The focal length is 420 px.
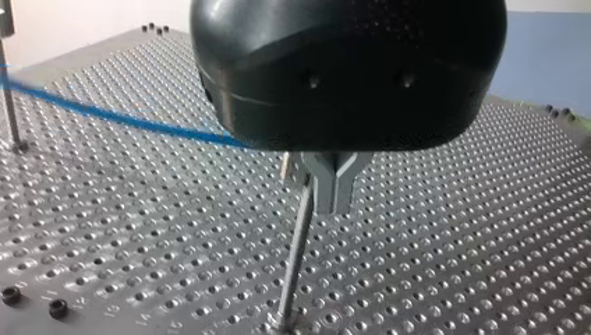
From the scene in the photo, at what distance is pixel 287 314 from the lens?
263 millimetres

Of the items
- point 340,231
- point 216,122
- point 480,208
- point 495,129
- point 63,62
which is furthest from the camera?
point 495,129

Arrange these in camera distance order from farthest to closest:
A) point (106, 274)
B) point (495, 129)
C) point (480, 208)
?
point (495, 129)
point (480, 208)
point (106, 274)

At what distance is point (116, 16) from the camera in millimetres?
1342

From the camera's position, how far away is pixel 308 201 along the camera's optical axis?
220 mm

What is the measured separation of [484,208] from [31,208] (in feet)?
1.336

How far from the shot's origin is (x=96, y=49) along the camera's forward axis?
66.9 centimetres

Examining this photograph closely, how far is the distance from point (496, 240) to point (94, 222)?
34.1 centimetres

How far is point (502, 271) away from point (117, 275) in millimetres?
294

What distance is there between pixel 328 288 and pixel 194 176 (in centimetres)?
17.3

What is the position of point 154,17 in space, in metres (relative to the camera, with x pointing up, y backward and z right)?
(0.494, -1.320, -0.450)

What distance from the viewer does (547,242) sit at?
0.398 metres

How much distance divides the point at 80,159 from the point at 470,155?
17.63 inches

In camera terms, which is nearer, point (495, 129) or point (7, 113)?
point (7, 113)

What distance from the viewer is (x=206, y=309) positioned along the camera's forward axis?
0.267 meters

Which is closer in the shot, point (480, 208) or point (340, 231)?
point (340, 231)

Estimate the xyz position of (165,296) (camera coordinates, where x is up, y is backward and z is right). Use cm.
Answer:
(-7.6, -27.0, -8.5)

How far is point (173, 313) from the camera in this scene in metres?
0.260

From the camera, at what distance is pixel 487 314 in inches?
11.93

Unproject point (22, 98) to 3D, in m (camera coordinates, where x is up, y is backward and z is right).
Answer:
(0.089, -0.480, -0.312)

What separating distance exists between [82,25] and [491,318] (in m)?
1.491

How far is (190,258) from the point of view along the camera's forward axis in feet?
0.994

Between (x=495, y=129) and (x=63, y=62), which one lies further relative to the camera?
(x=495, y=129)
